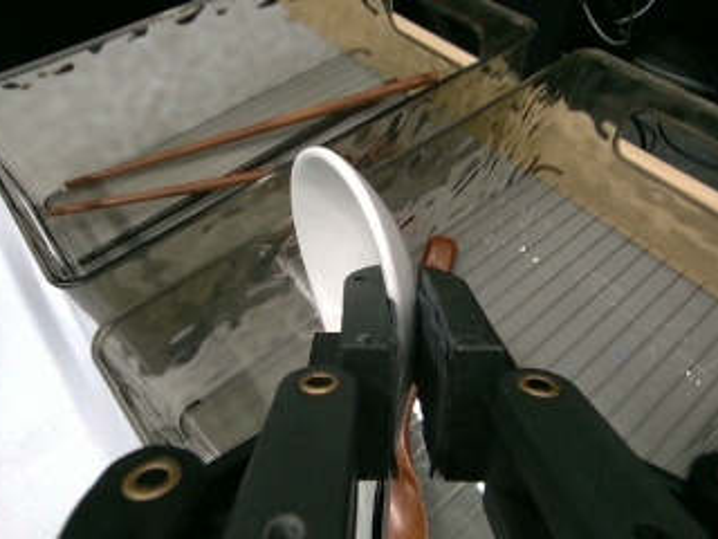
distance from the spot at pixel (133, 268) to the spot at pixel (7, 248) in inches? Number only.
6.2
Tell me by how much the spot at pixel (620, 207) is farther from the camera than the spot at pixel (400, 129). Give it in inches. Number only.
1.7
Find the distance between the spot at pixel (627, 252) and the camera. Give it in inches. Number only.
10.2
in the picture how much farther away the spot at pixel (7, 248) is than the spot at pixel (203, 358)
Give it in inches. Number only.
2.9
please estimate depth for the spot at pixel (667, 443)
Give it in inches. Number only.
7.9
Please report the distance between the lens and the spot at pixel (133, 268). Give it in inches. Number only.
6.9
I want to know how far the spot at pixel (627, 252) is from the spot at pixel (203, 358). Give it in inches. Number only.
8.7
